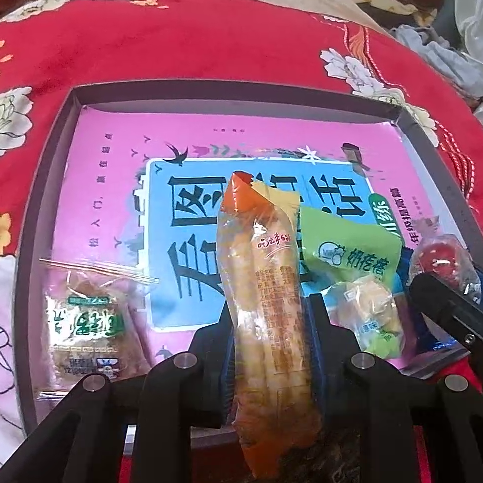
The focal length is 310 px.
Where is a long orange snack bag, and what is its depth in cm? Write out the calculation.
Location: (257, 247)
Endpoints: (234, 327), (302, 318)
Apparent size = √((302 − 234)² + (327 − 318)²) = 69 px
True size ≈ 2.1 cm
Distance from the camera = focal length × true size ÷ apparent size = 310 × 2.1 ÷ 69 = 9.4 cm
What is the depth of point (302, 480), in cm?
9.9
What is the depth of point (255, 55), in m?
0.32
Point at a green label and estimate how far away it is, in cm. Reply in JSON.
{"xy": [378, 203], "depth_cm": 23.2}
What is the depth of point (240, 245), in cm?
9.9
